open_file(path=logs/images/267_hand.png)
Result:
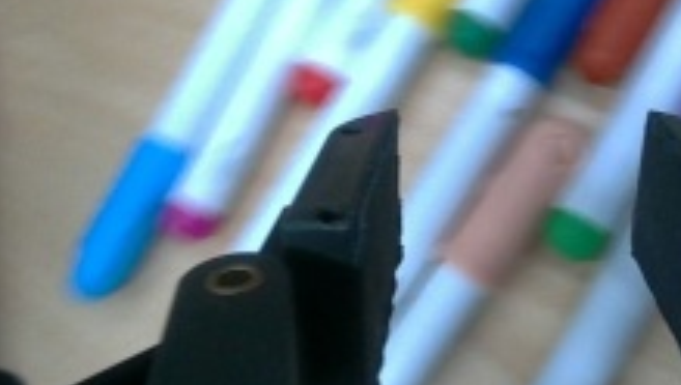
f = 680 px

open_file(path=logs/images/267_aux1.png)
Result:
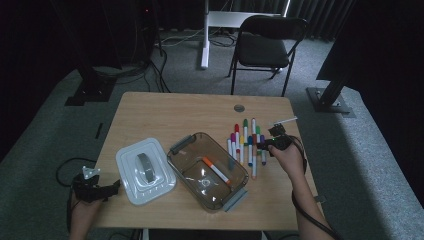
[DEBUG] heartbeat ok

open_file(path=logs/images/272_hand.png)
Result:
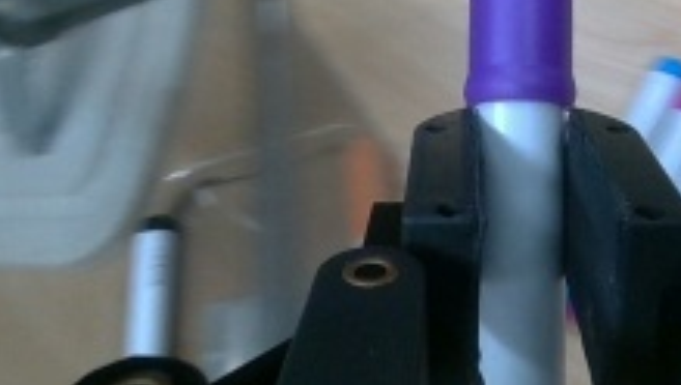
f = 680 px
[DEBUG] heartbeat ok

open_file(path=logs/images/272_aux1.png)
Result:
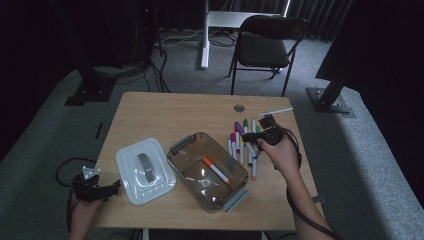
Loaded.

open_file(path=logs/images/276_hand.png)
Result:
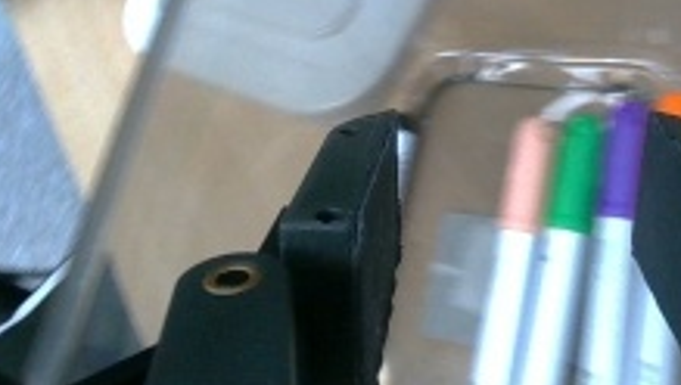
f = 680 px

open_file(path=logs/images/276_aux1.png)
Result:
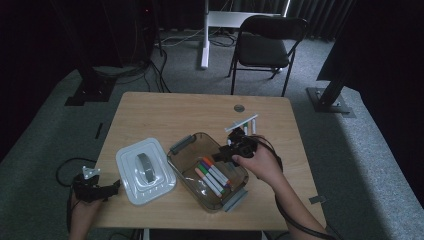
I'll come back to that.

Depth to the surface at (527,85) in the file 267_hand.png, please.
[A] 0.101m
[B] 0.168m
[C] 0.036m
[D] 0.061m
B

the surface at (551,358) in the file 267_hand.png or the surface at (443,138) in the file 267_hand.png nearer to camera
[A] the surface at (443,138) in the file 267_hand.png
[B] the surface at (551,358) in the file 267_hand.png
B

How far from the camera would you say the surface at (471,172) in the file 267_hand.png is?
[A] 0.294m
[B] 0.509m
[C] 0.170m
C

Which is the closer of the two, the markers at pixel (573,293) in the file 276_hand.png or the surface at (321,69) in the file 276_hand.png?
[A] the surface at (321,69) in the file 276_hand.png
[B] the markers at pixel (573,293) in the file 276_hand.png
B

